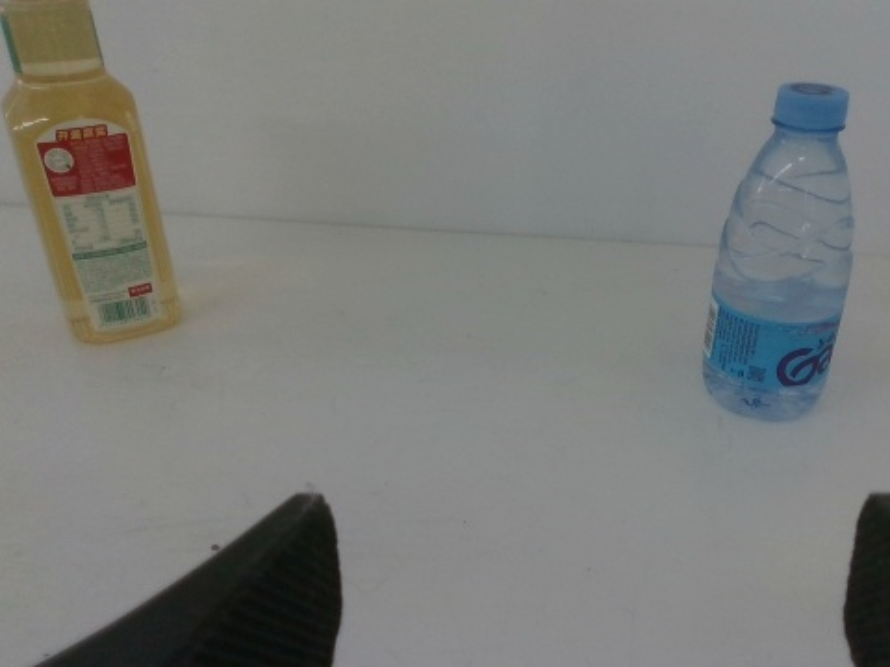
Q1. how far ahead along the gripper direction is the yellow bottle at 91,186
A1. 33.2cm.

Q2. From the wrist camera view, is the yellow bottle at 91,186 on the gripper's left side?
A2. Yes.

